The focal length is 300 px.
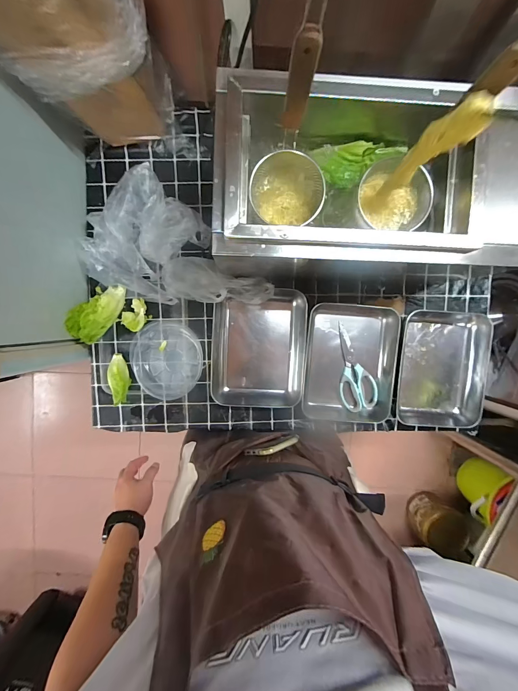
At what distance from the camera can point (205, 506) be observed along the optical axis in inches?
14.66

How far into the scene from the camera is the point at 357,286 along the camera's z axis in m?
0.682

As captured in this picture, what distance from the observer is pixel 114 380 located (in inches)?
25.08

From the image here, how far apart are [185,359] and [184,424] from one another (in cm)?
15.2

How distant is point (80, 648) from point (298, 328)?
58.3cm

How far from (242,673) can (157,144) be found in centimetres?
80.1

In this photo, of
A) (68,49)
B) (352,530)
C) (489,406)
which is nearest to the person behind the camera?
(352,530)

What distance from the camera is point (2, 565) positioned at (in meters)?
1.382

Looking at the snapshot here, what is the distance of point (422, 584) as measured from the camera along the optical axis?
0.263 metres

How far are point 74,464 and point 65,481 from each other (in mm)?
85

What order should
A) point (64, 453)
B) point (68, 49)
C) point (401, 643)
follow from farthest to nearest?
point (64, 453) > point (68, 49) > point (401, 643)

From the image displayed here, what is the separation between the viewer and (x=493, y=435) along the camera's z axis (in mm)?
1589

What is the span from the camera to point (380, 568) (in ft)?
0.869

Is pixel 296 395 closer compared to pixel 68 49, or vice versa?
pixel 68 49

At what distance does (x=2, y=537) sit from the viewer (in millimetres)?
1386

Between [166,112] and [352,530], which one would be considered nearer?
[352,530]

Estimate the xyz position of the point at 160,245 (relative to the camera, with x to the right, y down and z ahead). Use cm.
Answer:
(-18.7, -19.1, 57.9)

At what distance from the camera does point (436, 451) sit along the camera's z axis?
4.711ft

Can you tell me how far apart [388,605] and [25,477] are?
1695 millimetres

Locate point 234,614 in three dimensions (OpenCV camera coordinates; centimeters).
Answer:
(-1.7, 18.4, 20.8)

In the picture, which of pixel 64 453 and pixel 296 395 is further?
pixel 64 453

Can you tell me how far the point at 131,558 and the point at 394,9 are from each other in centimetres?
94.7

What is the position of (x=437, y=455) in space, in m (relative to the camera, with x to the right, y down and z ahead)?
(0.841, 0.517, 1.431)
